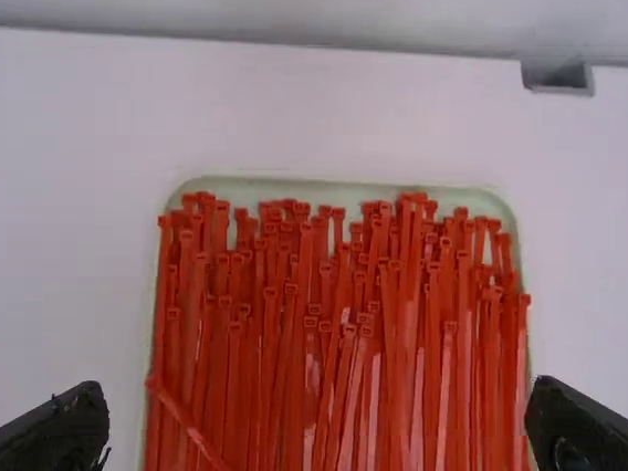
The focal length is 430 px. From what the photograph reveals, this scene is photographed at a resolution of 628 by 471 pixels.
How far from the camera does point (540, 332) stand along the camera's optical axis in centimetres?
31.9

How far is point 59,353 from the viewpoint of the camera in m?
0.284

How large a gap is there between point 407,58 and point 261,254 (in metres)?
0.216

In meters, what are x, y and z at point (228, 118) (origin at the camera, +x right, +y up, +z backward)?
(-0.068, 0.092, -0.343)

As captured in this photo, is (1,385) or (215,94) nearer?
(1,385)

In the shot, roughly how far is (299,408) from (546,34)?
37.4 centimetres

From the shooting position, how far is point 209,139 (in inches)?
13.24

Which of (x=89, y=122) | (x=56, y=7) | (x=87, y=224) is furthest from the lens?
(x=56, y=7)

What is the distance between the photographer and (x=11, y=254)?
299mm

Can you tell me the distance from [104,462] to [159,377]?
63mm

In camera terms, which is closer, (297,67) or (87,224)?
(87,224)

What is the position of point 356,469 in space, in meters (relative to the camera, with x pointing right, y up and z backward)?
(0.028, -0.151, -0.274)

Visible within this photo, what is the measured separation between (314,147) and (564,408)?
0.937 ft

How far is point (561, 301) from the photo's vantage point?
12.86 inches

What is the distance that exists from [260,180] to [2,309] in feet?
0.643

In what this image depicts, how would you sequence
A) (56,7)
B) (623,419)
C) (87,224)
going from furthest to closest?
(56,7)
(87,224)
(623,419)

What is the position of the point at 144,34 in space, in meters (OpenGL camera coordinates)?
(-0.150, 0.178, -0.384)

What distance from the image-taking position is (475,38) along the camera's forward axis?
1.261 feet

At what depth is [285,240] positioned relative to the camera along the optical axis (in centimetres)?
31.3

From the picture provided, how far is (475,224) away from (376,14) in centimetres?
19.2

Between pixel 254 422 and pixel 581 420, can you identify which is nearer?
pixel 581 420

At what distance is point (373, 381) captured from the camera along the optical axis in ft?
0.956

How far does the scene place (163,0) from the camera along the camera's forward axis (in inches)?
13.76
